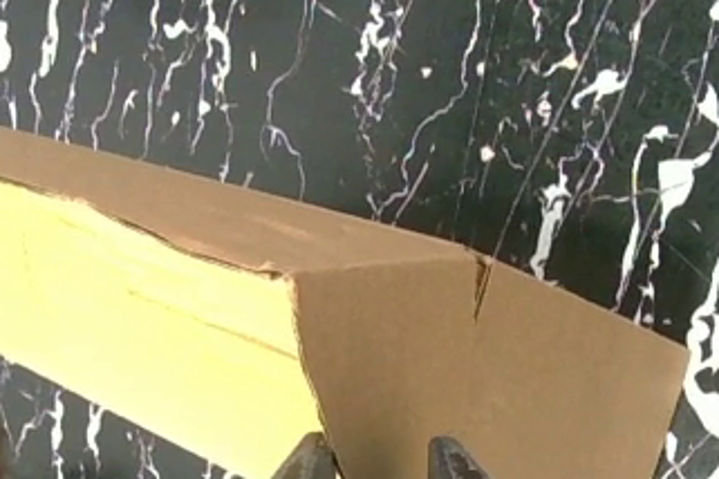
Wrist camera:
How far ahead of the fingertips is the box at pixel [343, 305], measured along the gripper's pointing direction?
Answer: 15 millimetres from the fingertips.
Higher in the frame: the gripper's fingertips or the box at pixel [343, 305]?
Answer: The box at pixel [343, 305] is higher in the frame.
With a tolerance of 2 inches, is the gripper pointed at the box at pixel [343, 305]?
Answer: yes
